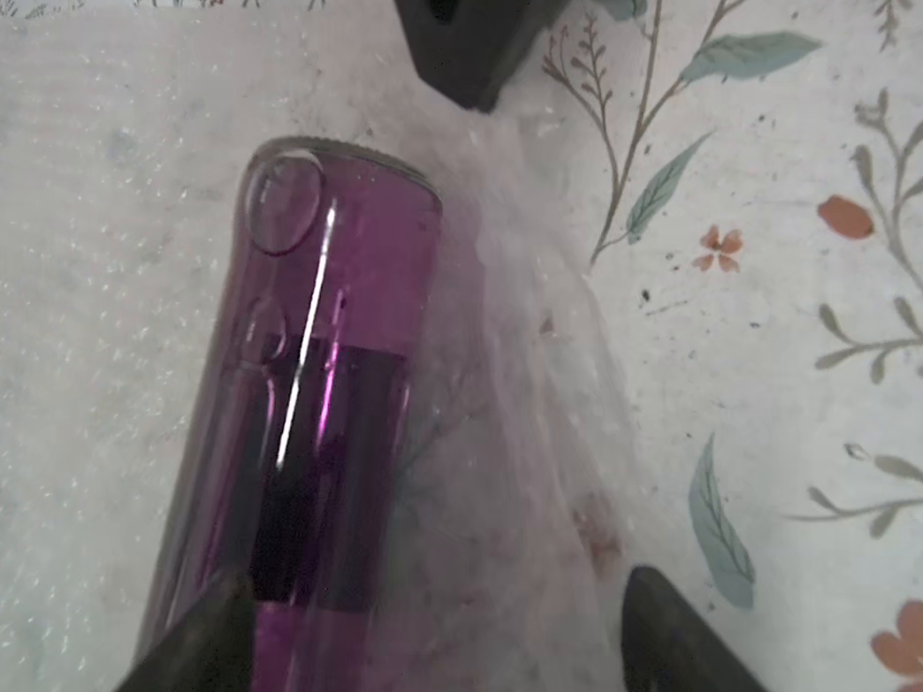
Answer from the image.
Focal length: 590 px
**Question:** does the gripper need to shift left to line up with the purple bottle
**Answer:** Yep

**Question:** How far away along the pointing direction is the purple bottle from the gripper fingertips? Give it in inches.
**Answer:** Roughly 1.3 inches

